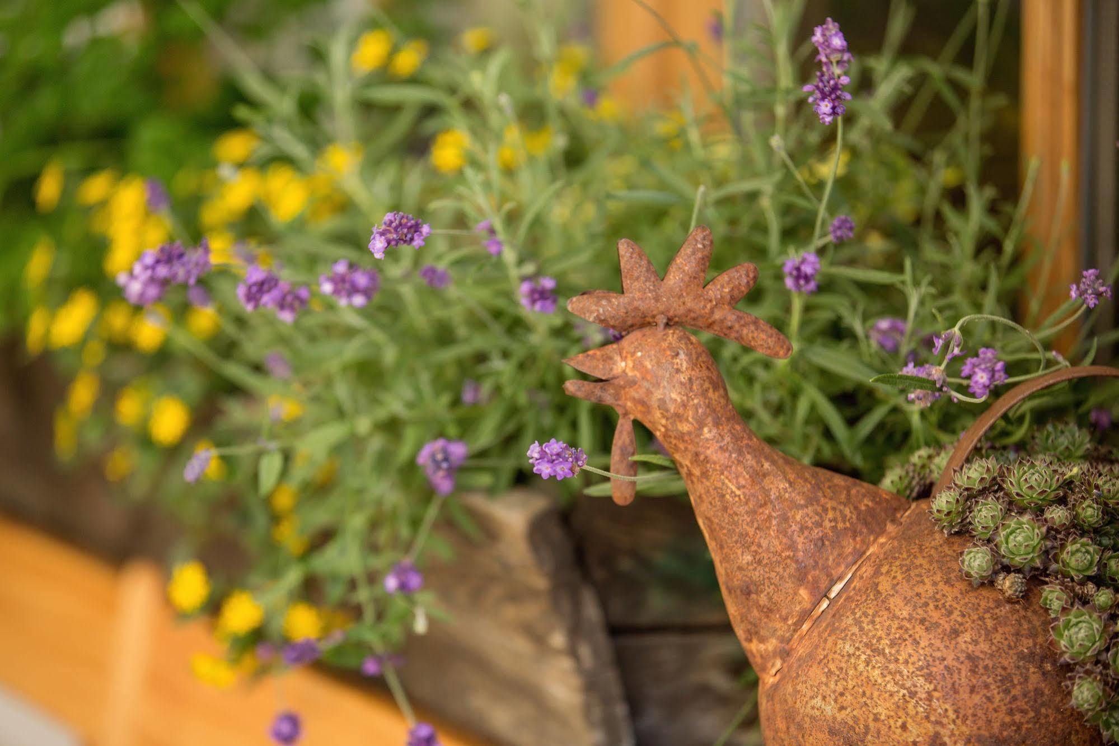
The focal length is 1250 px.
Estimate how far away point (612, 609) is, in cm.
74.7
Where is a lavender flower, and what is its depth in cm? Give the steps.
Position in the image: (162, 271)
Opposite edges: (122, 290), (208, 251)
Size in pixels = √((208 − 122)² + (290 − 251)²) = 94 px
Actual size ≈ 5.1 cm
Distance from the camera = focal length × actual size ÷ size in pixels = 1250 × 5.1 ÷ 94 = 67.8 cm
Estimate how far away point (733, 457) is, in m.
0.534
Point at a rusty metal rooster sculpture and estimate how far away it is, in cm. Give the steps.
Position in the image: (815, 544)
Opposite edges: (595, 293), (989, 741)
Size in pixels = √((989 − 595)² + (741 − 293)²) = 597 px
Actual size ≈ 25.2 cm
Distance from the camera = focal length × actual size ÷ size in pixels = 1250 × 25.2 ÷ 597 = 52.8 cm
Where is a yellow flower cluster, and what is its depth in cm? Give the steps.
Position in the image: (384, 55)
Opposite edges: (350, 54), (426, 56)
Size in pixels = √((426 − 350)² + (56 − 54)²) = 76 px
Actual size ≈ 5.8 cm
Distance from the camera = focal length × actual size ÷ size in pixels = 1250 × 5.8 ÷ 76 = 95.4 cm
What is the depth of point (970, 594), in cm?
50.2
